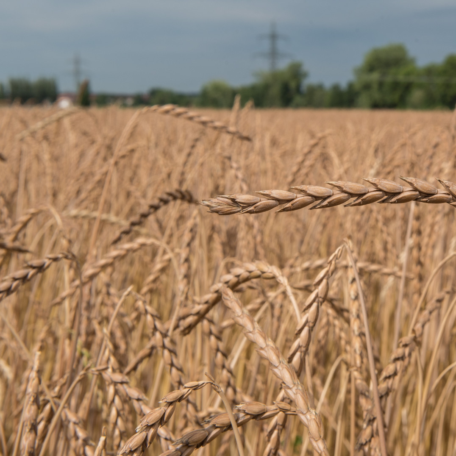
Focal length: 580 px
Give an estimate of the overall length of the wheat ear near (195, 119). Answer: Somewhere around 12.0cm.
